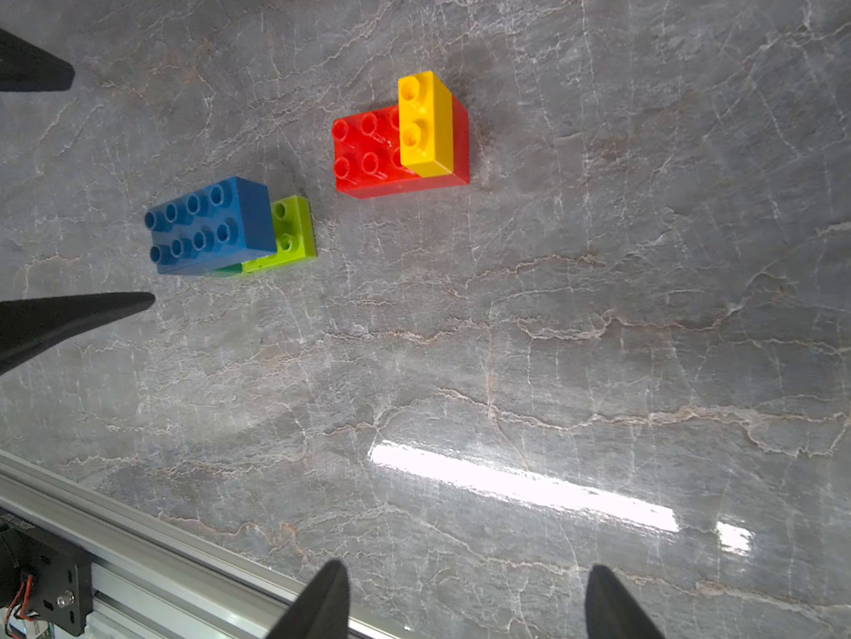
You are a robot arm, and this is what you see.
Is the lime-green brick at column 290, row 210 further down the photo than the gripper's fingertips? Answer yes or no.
No.
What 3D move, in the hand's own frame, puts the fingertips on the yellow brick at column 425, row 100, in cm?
You'd move 1.6 cm left, 9.7 cm up and 12.4 cm forward.
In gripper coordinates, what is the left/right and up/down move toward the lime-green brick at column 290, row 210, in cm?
Go 9.4 cm left and 5.1 cm up.
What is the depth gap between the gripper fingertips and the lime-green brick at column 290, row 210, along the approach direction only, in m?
0.170 m from the fingertips.
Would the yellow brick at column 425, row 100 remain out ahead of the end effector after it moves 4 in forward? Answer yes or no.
yes
